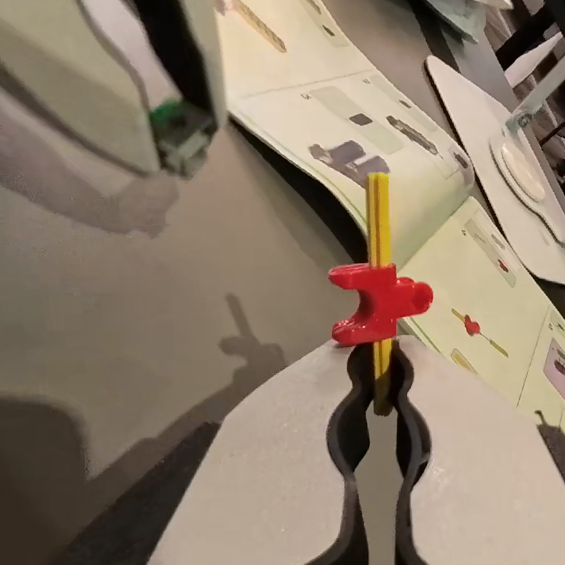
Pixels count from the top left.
In the comparison between the surface at (124, 261) and the red connector at (375, 302), the closer to the camera is the red connector at (375, 302).
The segment joining the thin yellow rod at (378, 228) and the red connector at (375, 302) has a length of 1.6 centimetres.
The surface at (124, 261) and the surface at (110, 269) are 0.6 centimetres apart.
The photo places the surface at (271, 527) at a depth of 7.1 centimetres.
For the surface at (25, 350) versus the thin yellow rod at (378, 228), closer to the camera is the thin yellow rod at (378, 228).
Given the surface at (110, 269) and the surface at (356, 21), the farther one from the lens is the surface at (356, 21).
